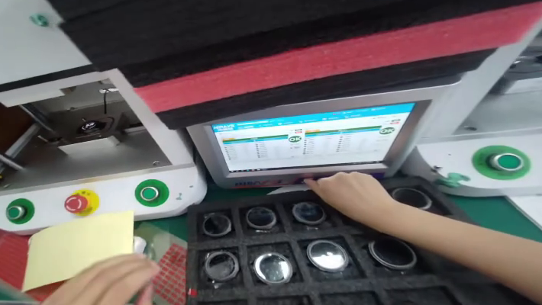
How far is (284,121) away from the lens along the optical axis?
0.30m

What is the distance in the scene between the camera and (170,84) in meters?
0.19

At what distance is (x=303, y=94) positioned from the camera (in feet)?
0.84

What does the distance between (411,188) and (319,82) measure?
286 mm

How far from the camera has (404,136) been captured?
35.0cm

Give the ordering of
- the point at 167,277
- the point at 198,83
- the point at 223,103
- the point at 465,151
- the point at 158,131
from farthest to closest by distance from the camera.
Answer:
the point at 465,151, the point at 167,277, the point at 158,131, the point at 223,103, the point at 198,83

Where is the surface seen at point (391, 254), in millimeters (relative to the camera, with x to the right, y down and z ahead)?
(133, 159, 346)

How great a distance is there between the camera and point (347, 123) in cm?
31.8

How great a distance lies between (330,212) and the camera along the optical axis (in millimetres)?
385

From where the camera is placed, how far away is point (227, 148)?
1.092ft

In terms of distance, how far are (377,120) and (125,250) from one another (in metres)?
0.40

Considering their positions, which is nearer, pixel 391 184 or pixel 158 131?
pixel 158 131

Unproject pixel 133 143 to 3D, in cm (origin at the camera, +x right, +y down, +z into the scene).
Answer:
(-26.3, -2.2, 42.3)

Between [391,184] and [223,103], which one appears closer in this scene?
[223,103]

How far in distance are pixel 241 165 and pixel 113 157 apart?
9.89 inches

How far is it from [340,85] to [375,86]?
3.8 cm

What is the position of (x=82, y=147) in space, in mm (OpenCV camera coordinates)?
(-367, -11, 404)

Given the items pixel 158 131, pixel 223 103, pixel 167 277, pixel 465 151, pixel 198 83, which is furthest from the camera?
pixel 465 151

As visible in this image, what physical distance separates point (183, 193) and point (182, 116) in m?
0.20

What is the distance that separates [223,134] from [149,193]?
0.609ft

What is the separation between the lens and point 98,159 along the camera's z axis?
1.314 ft

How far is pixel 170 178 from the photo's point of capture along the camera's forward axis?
14.95 inches
